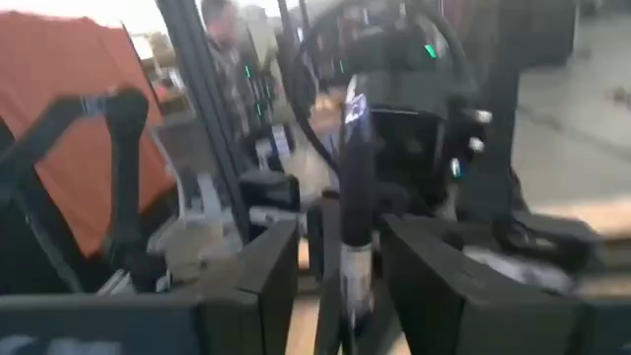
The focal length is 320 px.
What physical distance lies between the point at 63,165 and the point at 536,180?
322.4cm

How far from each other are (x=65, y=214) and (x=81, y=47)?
133.1 centimetres

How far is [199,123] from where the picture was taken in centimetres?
44.2

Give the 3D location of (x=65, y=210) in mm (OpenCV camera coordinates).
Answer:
(-1493, 209, 1883)

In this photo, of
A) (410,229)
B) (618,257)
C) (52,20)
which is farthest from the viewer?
(52,20)

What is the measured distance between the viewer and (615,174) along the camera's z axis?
2182 millimetres

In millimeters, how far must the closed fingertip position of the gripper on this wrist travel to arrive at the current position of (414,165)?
82

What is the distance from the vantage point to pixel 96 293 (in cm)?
197.2

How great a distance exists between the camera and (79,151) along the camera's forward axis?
1986 millimetres

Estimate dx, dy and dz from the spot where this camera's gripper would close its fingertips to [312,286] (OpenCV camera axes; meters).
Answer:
(-0.015, 0.168, 0.424)

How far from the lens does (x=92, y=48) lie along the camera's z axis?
8.107 ft

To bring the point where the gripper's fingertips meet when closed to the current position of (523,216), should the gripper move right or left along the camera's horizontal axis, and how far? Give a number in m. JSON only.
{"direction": "right", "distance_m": 0.099}

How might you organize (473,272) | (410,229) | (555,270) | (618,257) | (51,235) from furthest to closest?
(51,235)
(618,257)
(555,270)
(410,229)
(473,272)

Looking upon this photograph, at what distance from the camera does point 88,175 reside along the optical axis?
2020 millimetres

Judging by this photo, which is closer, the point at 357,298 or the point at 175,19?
the point at 357,298

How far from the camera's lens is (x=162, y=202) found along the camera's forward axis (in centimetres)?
273.0

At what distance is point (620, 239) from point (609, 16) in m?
4.964

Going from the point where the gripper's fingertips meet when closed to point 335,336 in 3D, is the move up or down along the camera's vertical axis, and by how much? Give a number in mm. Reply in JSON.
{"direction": "down", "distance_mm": 36}

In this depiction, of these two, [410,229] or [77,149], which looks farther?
[77,149]

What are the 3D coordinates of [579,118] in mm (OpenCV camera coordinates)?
(2575, -553, 3051)

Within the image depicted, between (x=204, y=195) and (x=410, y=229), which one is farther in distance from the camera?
(x=204, y=195)

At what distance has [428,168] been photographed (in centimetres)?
17.3

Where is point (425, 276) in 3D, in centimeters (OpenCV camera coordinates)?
(2.7, 2.5, 7.7)

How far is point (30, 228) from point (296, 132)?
1.571m

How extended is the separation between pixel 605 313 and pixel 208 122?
1.474ft

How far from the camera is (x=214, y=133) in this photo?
1.444 ft

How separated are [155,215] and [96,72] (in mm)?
1213
